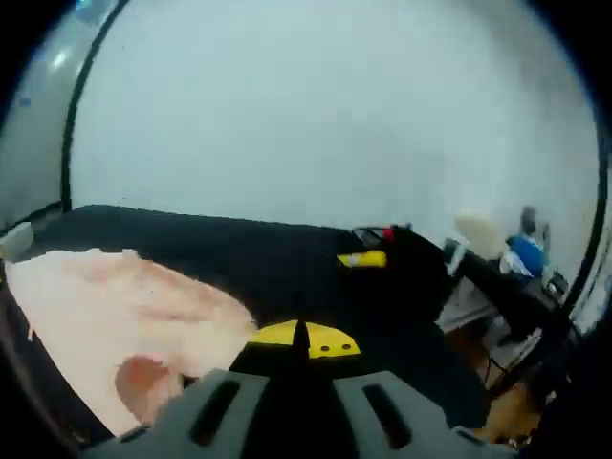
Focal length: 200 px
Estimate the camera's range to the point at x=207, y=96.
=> 0.493 m
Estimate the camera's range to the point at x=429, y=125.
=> 0.590 m
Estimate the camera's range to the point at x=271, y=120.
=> 0.553 m
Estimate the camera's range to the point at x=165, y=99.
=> 0.467 m
